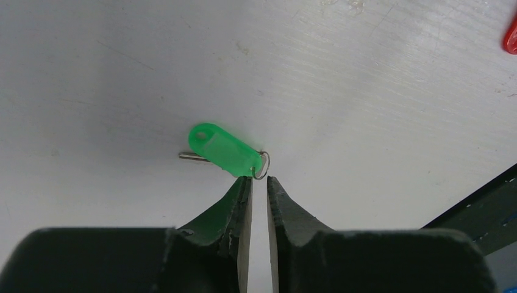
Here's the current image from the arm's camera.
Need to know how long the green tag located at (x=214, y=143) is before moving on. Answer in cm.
4.7 cm.
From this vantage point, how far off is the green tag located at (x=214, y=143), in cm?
14.7 cm.
